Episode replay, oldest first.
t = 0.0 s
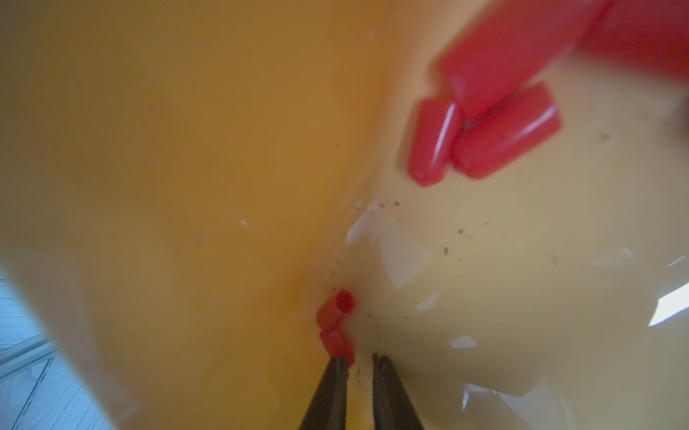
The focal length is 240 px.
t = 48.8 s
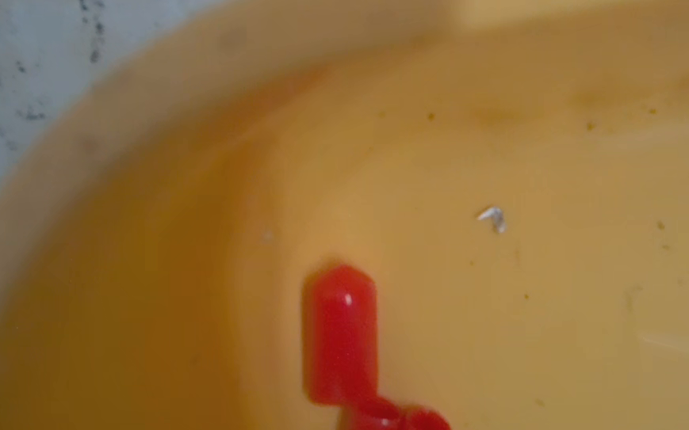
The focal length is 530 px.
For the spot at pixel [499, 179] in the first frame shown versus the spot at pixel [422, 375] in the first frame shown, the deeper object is the spot at pixel [422, 375] in the first frame shown.
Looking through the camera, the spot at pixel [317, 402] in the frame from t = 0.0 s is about 2.7 inches away.
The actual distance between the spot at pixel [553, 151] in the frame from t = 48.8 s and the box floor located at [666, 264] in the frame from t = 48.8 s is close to 1.1 inches.
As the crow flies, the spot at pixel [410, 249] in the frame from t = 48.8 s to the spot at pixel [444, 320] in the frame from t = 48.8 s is 0.6 inches.
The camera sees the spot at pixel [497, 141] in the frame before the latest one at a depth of 2.3 inches.
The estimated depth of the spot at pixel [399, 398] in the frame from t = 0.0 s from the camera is 2.7 inches.
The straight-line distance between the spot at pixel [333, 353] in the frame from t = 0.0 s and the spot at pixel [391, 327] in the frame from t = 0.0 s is 1.1 inches.
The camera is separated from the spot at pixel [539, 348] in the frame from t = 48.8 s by 3.8 inches.
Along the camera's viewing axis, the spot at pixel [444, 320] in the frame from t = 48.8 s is 3.9 inches out.
